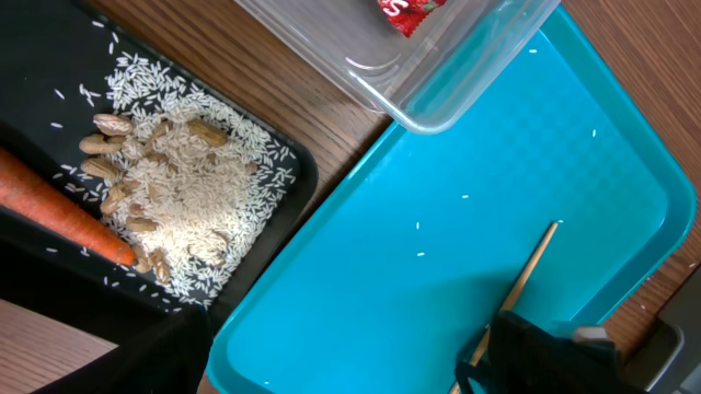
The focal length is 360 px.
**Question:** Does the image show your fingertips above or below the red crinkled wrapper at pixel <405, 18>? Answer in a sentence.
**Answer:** The fingertips appear below the red crinkled wrapper at pixel <405, 18> in the image.

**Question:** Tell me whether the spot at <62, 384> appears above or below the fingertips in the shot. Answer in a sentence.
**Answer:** The spot at <62, 384> appears below the fingertips in the shot.

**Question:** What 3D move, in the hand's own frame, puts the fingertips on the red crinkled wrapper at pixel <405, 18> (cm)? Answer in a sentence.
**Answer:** Your fingertips get to the red crinkled wrapper at pixel <405, 18> if you move the hand 3.6 centimeters to the right, 7.6 centimeters up and 18.9 centimeters forward.

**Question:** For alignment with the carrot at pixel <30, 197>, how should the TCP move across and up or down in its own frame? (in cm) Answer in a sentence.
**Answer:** The gripper should go 20.4 centimeters to the left and 2.6 centimeters down.

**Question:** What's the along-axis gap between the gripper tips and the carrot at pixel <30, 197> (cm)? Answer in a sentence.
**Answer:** The axial distance from the jaws to the carrot at pixel <30, 197> is 13.0 centimeters.

